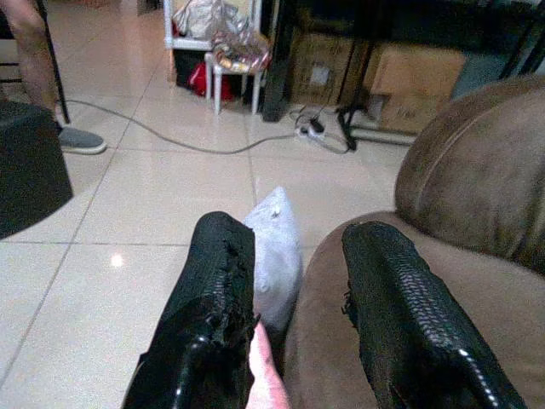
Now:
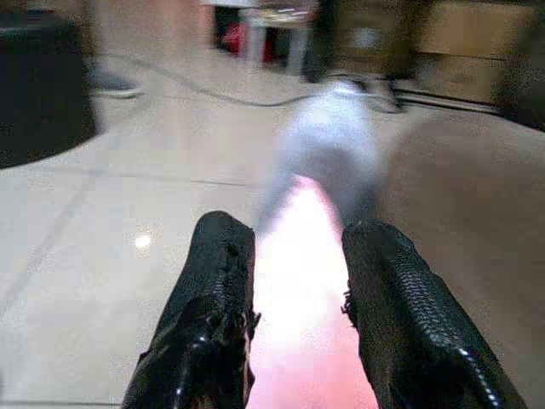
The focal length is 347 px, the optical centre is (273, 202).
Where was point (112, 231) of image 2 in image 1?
[90, 303]
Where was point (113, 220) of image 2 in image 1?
[90, 292]
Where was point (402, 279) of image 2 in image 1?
on the gripper
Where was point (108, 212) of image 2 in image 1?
[85, 284]
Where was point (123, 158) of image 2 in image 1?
[96, 225]
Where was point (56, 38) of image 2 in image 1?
[28, 126]
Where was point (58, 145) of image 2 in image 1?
[33, 216]
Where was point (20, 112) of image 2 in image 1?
out of view
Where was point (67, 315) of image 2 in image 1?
[54, 394]
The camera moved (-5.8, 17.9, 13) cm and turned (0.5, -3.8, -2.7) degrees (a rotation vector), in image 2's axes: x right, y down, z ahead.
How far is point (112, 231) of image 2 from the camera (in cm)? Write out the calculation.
In image 1: (90, 303)
Lens distortion: small
Corrected for the turn = (90, 303) rotated by (-0.5, 3.8, 2.7) degrees = (114, 295)
Shift in y = 295 - 231 = 64 px
Pixels from centre = 295 - 202 = 93 px
Depth = (focal length * move down - pixels from centre * move ahead) / shift = (347 * 17.9 - 93 * 13) / 64 = (6211.3 - 1209) / 64 = 5002.3 / 64 = 78.2 cm
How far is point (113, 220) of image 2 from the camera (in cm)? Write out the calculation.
In image 1: (90, 292)
Lens distortion: small
Corrected for the turn = (90, 292) rotated by (-0.5, 3.8, 2.7) degrees = (114, 284)
Shift in y = 284 - 220 = 64 px
Pixels from centre = 284 - 202 = 82 px
Depth = (focal length * move down - pixels from centre * move ahead) / shift = (347 * 17.9 - 82 * 13) / 64 = (6211.3 - 1066) / 64 = 5145.3 / 64 = 80.4 cm
